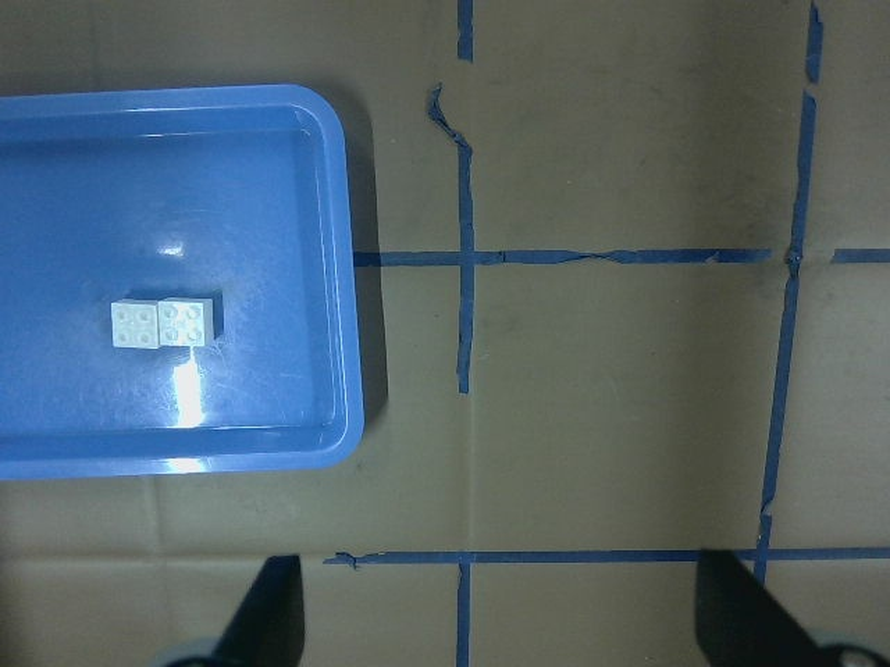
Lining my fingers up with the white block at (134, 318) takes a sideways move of 23.4 centimeters left.
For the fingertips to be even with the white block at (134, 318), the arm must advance 30.1 centimeters.
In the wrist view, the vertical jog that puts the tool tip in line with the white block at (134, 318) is 3.5 centimeters up.
